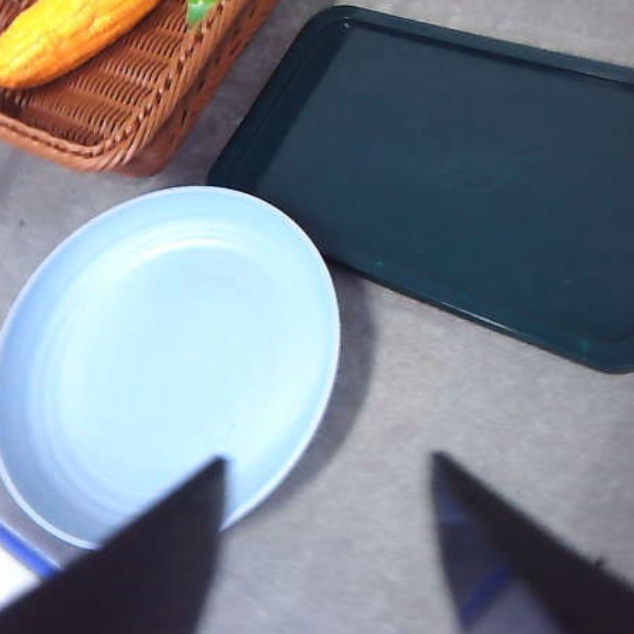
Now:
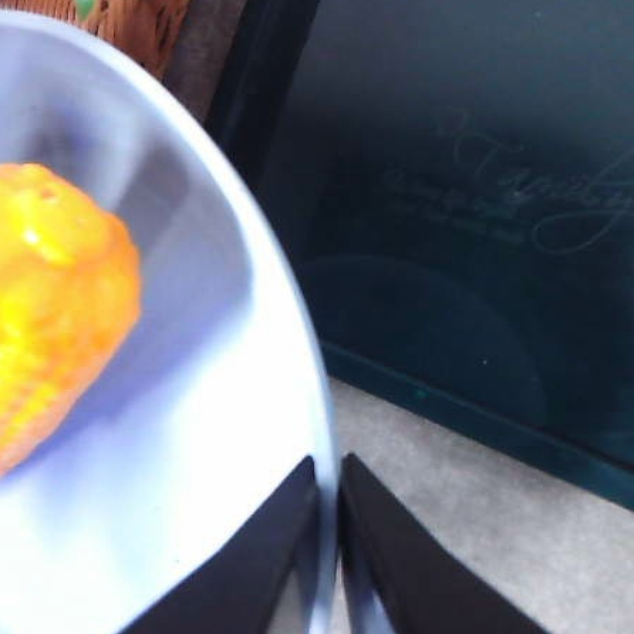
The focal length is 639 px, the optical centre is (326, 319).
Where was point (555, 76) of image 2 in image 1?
[482, 103]
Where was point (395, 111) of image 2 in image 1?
[385, 110]
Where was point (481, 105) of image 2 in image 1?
[438, 113]
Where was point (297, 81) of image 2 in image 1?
[323, 87]
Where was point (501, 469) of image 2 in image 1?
[423, 313]
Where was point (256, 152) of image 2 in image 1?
[288, 124]
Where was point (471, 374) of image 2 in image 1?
[413, 257]
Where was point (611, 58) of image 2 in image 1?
[514, 98]
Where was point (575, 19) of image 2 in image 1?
[497, 76]
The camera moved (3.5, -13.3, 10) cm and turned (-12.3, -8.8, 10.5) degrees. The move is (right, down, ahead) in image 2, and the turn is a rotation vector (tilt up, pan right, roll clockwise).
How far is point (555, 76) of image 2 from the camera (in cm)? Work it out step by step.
Match in image 1: (482, 103)
Lens distortion: small
Without the rotation = (482, 103) rotated by (12.3, 8.8, -10.5) degrees = (551, -121)
Disparity in y = -121 - 76 = -197 px
Pixels from centre = -121 - 319 = -440 px
Depth = (focal length * move down - pixels from centre * move ahead) / disparity = (639 * (-13.3) - (-440) * 10) / (-197) = (-8498.7 - (-4400)) / (-197) = -4098.7 / (-197) = 20.8 cm
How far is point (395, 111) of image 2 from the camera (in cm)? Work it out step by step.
Match in image 1: (385, 110)
Lens distortion: small
Without the rotation = (385, 110) rotated by (12.3, 8.8, -10.5) degrees = (439, -81)
Disparity in y = -81 - 111 = -192 px
Pixels from centre = -81 - 319 = -400 px
Depth = (focal length * move down - pixels from centre * move ahead) / disparity = (639 * (-13.3) - (-400) * 10) / (-192) = (-8498.7 - (-4000)) / (-192) = -4498.7 / (-192) = 23.4 cm
